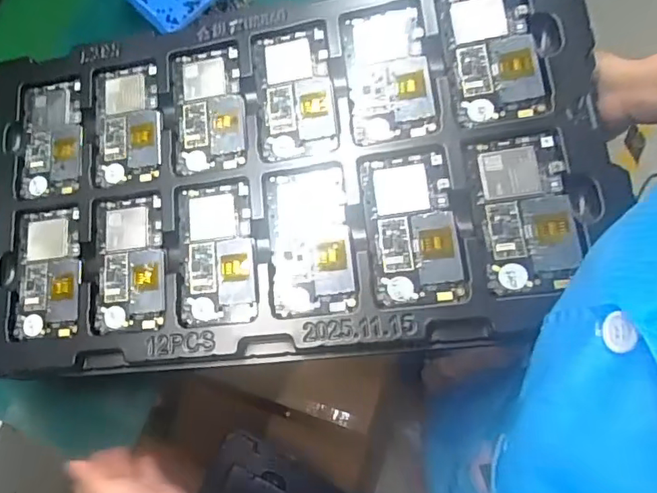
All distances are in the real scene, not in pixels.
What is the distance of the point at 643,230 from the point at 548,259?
11.4 centimetres

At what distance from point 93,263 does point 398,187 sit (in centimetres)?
28.2

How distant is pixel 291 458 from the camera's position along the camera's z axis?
77.4 cm

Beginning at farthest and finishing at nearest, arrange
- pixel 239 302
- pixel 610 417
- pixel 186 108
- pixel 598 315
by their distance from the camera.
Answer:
pixel 186 108
pixel 239 302
pixel 598 315
pixel 610 417

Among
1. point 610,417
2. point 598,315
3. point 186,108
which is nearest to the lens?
point 610,417

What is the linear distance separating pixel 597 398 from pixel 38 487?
756 mm

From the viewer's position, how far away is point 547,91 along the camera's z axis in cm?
45.2

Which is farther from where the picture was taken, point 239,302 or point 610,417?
point 239,302

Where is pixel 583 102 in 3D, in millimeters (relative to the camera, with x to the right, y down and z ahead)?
(191, -111, 445)

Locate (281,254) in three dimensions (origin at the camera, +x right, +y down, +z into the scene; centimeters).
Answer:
(-4.3, 0.7, 44.1)

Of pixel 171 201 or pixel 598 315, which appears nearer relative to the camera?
pixel 598 315

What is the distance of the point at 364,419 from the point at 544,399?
0.697 meters

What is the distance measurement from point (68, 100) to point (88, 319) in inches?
8.95

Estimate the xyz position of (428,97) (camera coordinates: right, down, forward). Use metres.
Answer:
(0.080, -0.126, 0.462)

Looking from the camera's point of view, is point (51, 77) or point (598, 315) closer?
point (598, 315)

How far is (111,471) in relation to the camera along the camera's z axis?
46.4 cm

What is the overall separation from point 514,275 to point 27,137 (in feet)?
1.537

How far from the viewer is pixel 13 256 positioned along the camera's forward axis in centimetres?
45.3

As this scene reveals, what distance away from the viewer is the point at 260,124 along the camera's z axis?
1.541 ft

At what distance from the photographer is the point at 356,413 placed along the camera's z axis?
3.138 ft

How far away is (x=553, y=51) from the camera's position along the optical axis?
0.458 meters

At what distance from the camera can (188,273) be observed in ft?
1.446

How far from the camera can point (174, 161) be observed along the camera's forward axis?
46.8cm
